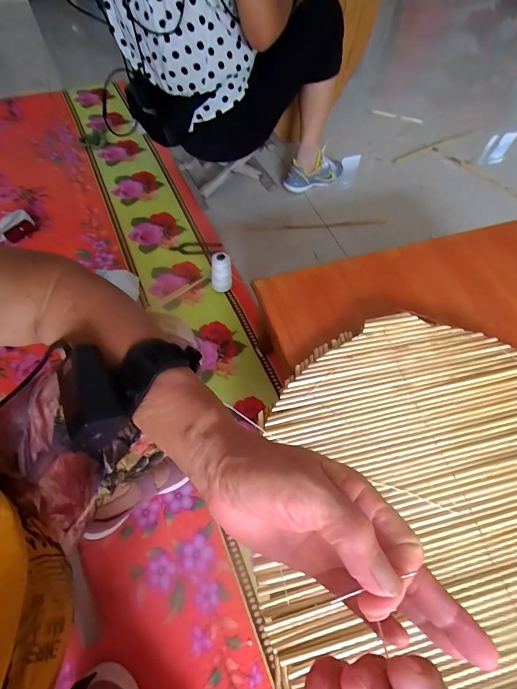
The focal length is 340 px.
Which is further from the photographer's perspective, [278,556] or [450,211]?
[450,211]

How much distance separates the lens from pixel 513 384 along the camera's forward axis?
52.7 cm

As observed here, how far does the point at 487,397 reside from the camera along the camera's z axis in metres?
0.518

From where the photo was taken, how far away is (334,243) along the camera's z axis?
1108mm

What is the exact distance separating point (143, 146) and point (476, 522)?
1.235m

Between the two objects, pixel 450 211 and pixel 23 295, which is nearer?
pixel 23 295

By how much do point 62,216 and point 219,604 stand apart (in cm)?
104.7

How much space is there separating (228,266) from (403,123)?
1095 millimetres

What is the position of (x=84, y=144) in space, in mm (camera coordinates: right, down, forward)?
(-544, -624, 1046)

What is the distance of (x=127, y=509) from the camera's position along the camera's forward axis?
571 mm

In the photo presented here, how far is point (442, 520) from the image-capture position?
43.5cm

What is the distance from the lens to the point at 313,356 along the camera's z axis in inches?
22.04

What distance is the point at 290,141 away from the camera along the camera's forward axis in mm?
1221

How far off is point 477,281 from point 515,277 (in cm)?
8.5

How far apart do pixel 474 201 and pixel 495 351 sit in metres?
0.877

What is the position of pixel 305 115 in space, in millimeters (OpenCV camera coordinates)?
(131, -640, 934)

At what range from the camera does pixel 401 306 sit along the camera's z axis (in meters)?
0.625

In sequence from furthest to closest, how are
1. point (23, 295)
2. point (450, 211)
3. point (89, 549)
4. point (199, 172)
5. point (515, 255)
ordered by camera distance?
point (450, 211) → point (199, 172) → point (515, 255) → point (89, 549) → point (23, 295)

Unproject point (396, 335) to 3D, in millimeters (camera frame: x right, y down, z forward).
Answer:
(231, -15, 562)

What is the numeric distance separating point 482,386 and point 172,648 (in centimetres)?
64.9

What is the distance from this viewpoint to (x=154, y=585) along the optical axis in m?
0.581

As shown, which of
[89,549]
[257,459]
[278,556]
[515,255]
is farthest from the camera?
[515,255]
